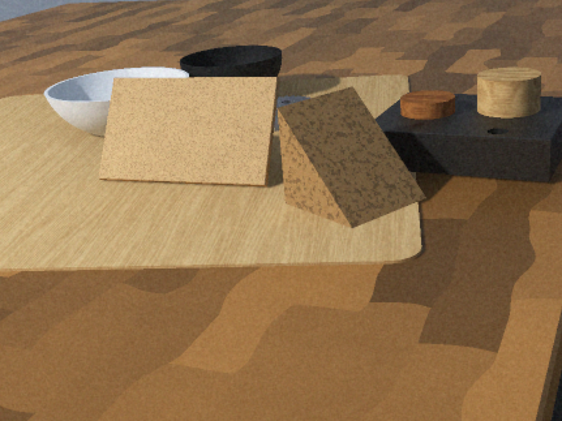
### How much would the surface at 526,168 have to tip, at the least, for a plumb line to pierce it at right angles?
90 degrees.

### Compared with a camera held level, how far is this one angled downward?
21 degrees.

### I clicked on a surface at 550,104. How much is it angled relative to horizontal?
0 degrees.

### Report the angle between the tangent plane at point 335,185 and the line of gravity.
44 degrees.

